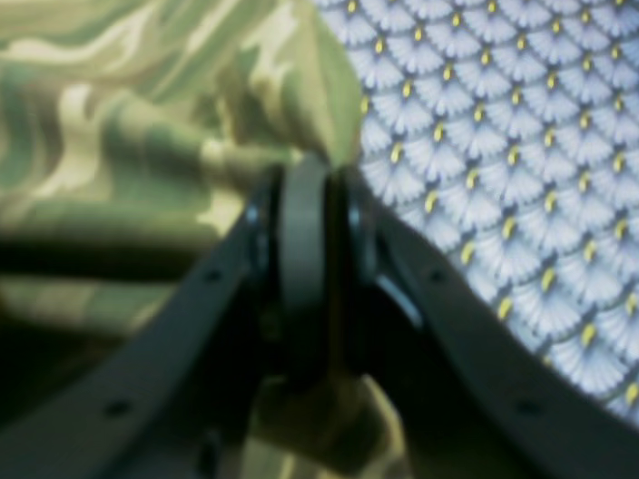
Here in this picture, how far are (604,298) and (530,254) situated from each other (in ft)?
0.125

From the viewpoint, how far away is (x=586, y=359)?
0.211 metres

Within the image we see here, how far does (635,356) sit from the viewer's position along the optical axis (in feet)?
0.699

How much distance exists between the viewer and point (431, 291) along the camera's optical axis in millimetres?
78

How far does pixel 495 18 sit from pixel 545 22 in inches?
1.24

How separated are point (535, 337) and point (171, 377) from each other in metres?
0.188

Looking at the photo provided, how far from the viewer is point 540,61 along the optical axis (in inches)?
10.72

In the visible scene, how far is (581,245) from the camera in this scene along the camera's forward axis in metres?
0.230

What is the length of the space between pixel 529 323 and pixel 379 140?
0.106m

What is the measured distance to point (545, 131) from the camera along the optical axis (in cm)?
25.4

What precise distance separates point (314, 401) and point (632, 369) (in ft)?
0.573

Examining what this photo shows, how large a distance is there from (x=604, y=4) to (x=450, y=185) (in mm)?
175

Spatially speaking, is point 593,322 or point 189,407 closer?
point 189,407

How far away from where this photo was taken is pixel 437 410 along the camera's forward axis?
70 mm

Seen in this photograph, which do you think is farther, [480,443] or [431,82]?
[431,82]

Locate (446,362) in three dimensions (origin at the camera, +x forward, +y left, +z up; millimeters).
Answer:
(66, -17, -16)

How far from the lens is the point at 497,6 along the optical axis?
28.4 centimetres

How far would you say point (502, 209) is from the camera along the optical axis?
23.2 centimetres

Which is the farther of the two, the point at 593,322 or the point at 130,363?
the point at 593,322

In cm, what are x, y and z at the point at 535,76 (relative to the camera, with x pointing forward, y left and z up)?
(26.8, -11.8, 8.9)

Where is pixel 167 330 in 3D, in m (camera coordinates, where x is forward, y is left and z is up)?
(0.072, 0.022, -0.013)
